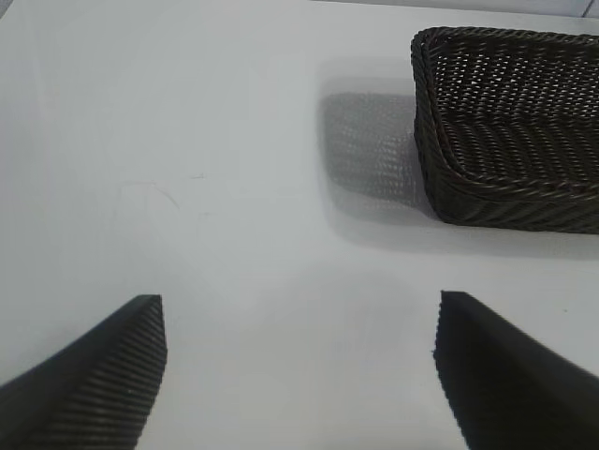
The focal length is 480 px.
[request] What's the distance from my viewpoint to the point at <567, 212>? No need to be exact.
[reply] Estimated at 40 centimeters.
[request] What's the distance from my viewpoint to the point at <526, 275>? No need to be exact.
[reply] Estimated at 42 centimeters.
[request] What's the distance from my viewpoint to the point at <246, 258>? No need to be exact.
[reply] Estimated at 41 centimeters.
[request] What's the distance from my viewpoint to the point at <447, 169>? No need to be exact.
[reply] Estimated at 37 centimeters.
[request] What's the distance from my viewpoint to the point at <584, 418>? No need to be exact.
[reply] Estimated at 7 centimeters.
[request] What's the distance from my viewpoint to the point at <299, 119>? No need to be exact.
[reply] Estimated at 52 centimeters.
